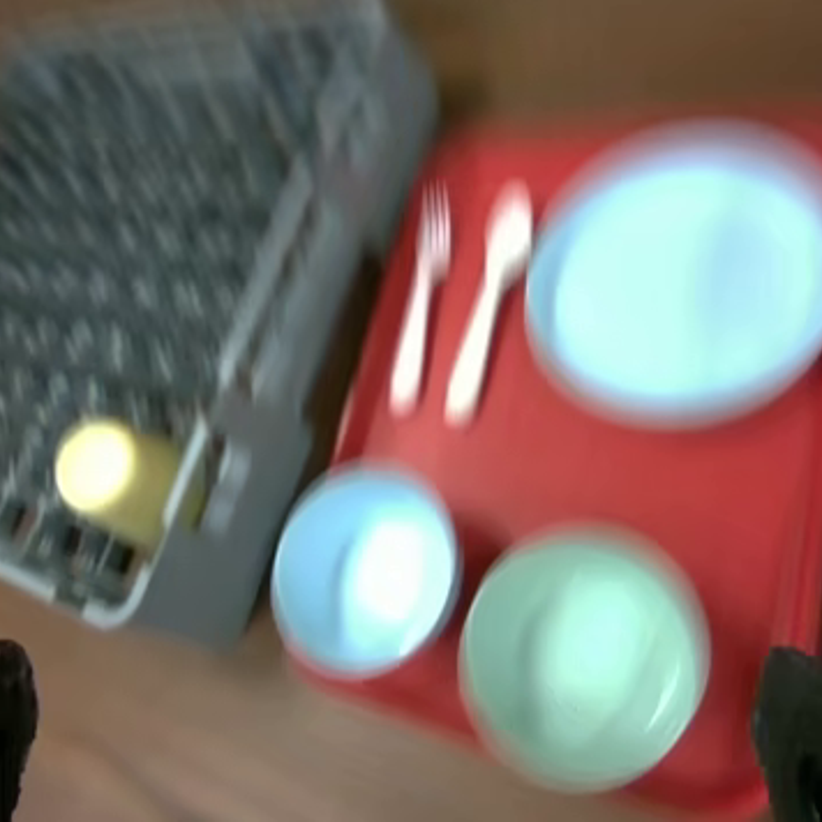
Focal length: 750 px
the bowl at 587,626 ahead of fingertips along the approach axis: 256 mm.
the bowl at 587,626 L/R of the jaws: Right.
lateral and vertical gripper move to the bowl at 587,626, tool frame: 107 mm right, 214 mm down.
